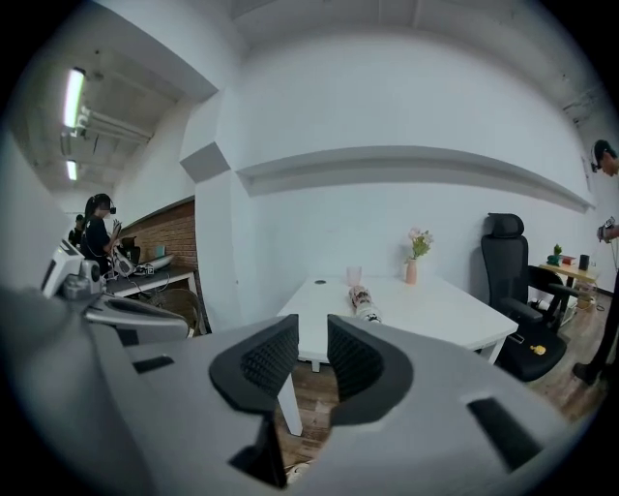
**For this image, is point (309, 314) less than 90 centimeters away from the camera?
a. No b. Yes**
b

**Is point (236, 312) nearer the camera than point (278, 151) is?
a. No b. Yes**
a

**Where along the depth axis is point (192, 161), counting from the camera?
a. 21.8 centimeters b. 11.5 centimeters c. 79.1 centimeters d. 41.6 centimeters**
c

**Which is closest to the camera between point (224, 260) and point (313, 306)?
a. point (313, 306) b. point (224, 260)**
a

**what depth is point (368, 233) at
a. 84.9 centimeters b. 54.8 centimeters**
a

